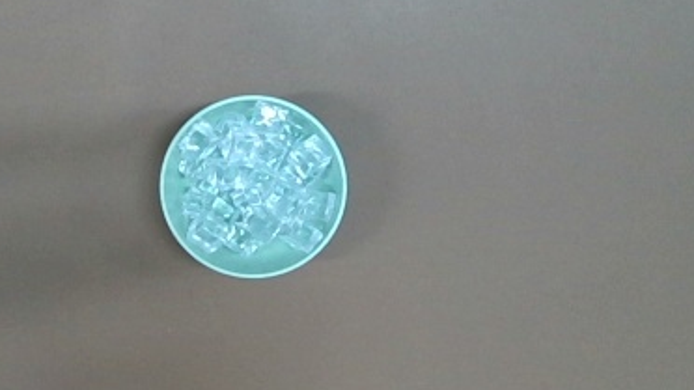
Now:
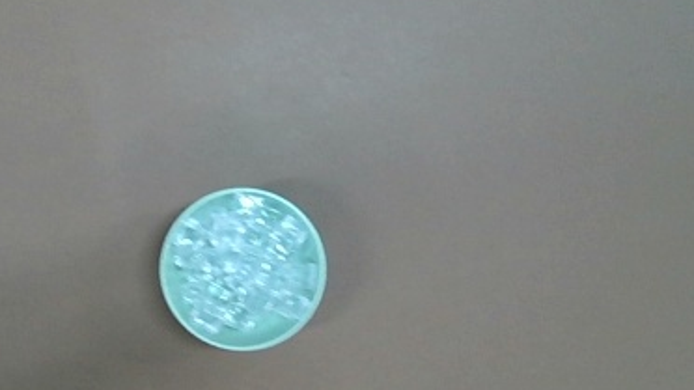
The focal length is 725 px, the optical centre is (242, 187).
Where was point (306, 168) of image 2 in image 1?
[343, 84]
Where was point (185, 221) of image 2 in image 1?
[197, 124]
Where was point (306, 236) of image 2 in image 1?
[330, 160]
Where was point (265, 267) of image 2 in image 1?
[279, 190]
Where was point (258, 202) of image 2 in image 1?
[281, 115]
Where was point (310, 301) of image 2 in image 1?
[322, 234]
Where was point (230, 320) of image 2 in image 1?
[231, 241]
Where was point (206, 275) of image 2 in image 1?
[211, 188]
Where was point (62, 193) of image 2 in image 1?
[63, 70]
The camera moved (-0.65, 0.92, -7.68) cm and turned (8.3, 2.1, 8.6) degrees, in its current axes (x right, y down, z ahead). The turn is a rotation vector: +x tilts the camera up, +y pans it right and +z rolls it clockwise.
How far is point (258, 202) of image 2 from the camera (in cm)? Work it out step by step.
Same point in image 1: (281, 115)
Lens distortion: small
With the camera's turn undone = (281, 115) rotated by (-8.3, -2.1, -8.6) degrees = (251, 217)
Parallax in y = 217 − 202 = 15 px
Pixels from centre = 217 − 187 = 30 px
Depth = (focal length × move down − pixels from centre × move ahead) ÷ parallax = (725 × 0.92 − 30 × (-7.68)) ÷ 15 = (667 − (-230.4)) ÷ 15 = 897.4 ÷ 15 = 59.8 cm
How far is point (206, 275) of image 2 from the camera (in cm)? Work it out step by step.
Same point in image 1: (211, 188)
Lens distortion: small
With the camera's turn undone = (211, 188) rotated by (-8.3, -2.1, -8.6) degrees = (192, 300)
Parallax in y = 300 − 275 = 25 px
Pixels from centre = 300 − 187 = 113 px
Depth = (focal length × move down − pixels from centre × move ahead) ÷ parallax = (725 × 0.92 − 113 × (-7.68)) ÷ 25 = (667 − (-867.84)) ÷ 25 = 1534.84 ÷ 25 = 61.4 cm
